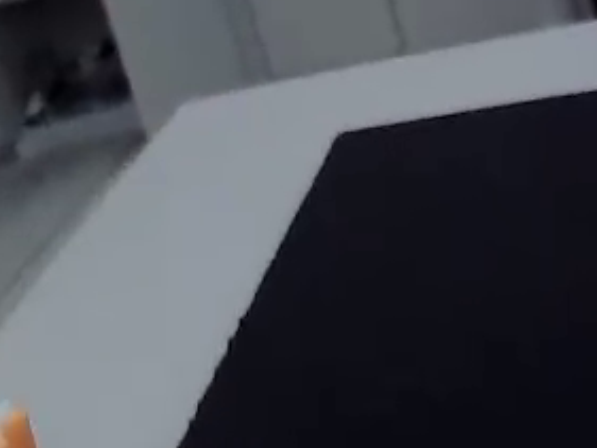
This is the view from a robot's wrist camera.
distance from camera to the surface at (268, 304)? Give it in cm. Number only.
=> 67.1
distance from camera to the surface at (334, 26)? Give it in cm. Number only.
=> 389.8
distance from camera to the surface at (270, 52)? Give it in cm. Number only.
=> 401.8
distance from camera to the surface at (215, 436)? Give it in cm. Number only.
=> 55.2
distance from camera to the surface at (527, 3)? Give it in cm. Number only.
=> 364.8
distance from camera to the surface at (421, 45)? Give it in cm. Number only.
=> 382.9
